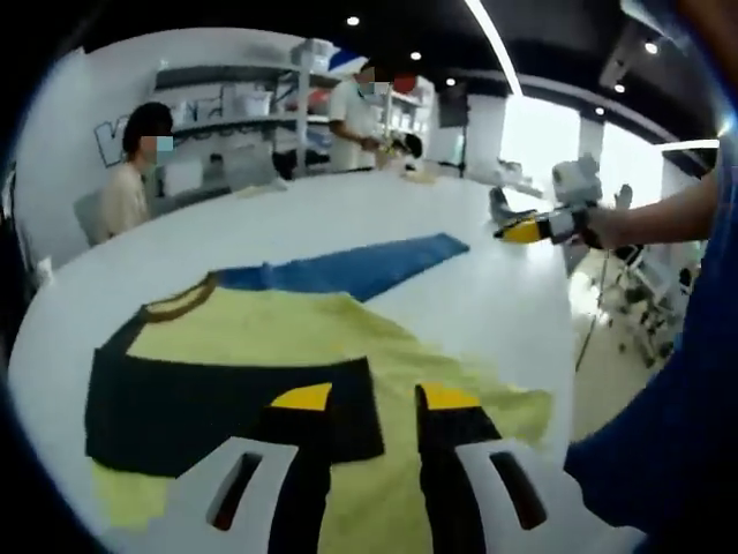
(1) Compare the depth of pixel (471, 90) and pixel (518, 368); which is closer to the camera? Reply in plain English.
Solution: The nearer one is pixel (518, 368).
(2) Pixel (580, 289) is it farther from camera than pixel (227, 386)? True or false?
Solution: true
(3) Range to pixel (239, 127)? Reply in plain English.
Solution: The depth is 2.04 m.
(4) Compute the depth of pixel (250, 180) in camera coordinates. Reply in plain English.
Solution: I'd say 1.55 m.
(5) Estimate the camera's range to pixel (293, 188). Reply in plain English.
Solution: I'd say 0.95 m.
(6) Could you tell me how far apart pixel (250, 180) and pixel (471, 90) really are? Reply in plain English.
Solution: My estimate is 5.42 m.
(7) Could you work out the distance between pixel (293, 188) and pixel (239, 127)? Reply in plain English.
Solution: 2.05 m or so.
